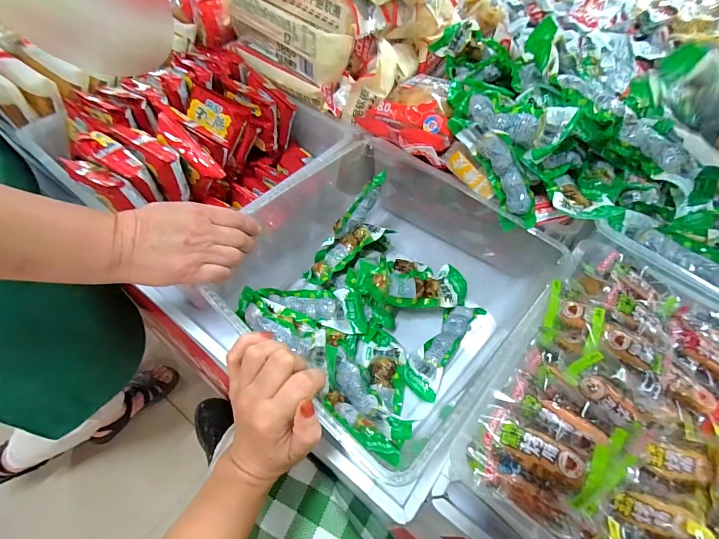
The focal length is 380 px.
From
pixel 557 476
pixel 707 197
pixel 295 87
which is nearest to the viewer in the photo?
pixel 557 476

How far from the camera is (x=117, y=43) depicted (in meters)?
0.533

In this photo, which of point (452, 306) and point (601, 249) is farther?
point (452, 306)

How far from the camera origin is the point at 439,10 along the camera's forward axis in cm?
54.4

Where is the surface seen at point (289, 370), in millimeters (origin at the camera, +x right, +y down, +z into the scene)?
(-55, 79, 293)

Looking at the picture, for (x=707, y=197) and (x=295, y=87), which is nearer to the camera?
(x=707, y=197)

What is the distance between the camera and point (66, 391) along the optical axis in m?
0.594

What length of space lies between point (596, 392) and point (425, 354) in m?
0.189

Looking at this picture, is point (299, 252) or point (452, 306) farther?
point (299, 252)

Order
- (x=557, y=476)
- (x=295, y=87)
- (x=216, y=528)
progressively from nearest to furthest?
(x=557, y=476), (x=216, y=528), (x=295, y=87)

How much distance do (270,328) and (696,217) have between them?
486 millimetres

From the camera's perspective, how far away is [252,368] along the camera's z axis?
29.5cm

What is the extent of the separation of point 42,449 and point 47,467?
168 millimetres

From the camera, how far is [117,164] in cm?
40.8

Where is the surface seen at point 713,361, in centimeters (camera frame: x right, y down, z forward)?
(32.3, 8.4, 34.3)

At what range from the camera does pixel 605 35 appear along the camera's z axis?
539 mm

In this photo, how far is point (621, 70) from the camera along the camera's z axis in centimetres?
54.8

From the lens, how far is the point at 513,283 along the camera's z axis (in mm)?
535

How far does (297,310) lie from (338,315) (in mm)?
52

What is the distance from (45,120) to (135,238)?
292 millimetres

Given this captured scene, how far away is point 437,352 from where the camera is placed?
45.3cm

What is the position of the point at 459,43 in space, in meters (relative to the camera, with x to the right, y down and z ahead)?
(0.137, -0.309, 0.515)

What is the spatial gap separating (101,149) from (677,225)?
633mm
